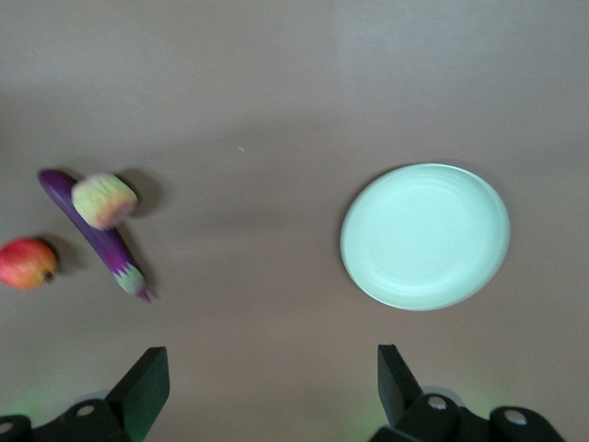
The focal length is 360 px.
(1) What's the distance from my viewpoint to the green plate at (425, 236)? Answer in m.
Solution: About 0.513 meters.
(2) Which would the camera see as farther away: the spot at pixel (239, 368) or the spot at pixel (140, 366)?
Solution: The spot at pixel (239, 368).
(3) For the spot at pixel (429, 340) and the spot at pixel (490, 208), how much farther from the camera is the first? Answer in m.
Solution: About 0.106 meters.
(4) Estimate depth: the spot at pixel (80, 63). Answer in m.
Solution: About 0.470 meters.
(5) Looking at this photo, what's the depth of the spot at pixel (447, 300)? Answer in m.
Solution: About 0.534 meters.
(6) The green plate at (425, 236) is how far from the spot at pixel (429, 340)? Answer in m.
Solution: About 0.194 meters.
